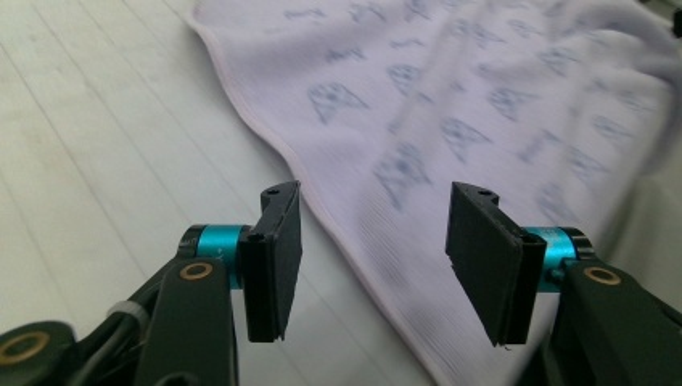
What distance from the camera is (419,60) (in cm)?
19.8

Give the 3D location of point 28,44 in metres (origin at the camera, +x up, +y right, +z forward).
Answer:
(0.067, -0.141, 0.156)

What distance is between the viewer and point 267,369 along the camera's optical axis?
0.102 metres

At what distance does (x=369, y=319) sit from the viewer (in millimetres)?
118

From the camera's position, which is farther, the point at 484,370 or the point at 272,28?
the point at 272,28

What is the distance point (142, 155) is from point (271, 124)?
2.14 inches

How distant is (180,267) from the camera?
0.227 ft

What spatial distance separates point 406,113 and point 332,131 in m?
0.038

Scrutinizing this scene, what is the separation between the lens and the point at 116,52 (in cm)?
16.6

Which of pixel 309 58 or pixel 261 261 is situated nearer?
pixel 261 261

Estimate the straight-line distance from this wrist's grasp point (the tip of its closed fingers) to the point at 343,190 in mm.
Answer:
36

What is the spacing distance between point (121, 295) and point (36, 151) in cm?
6.7

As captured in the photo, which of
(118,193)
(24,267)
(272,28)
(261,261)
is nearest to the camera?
(261,261)

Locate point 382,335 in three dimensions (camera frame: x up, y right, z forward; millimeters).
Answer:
(-47, 13, 116)

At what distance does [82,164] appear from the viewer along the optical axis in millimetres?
127

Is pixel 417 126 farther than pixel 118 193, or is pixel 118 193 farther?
pixel 417 126

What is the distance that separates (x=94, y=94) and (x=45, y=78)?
2.1 cm

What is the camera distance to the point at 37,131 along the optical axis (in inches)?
5.15

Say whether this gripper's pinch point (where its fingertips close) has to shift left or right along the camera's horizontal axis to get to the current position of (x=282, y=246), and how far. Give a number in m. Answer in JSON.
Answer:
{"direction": "left", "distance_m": 0.022}

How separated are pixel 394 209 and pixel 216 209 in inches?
2.78

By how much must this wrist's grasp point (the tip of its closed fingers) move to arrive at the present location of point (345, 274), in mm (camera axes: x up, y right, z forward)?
(-22, -8, 12)

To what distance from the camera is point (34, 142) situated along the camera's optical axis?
12.8 cm

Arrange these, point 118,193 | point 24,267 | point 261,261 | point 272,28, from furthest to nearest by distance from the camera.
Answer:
point 272,28, point 118,193, point 24,267, point 261,261

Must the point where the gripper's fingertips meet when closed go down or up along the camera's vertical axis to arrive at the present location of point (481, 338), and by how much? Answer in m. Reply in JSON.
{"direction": "down", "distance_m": 0.043}

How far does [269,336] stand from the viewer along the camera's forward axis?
0.073 meters

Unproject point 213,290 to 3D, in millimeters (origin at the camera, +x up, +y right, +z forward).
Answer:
(-18, -23, 63)

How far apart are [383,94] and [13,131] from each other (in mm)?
154
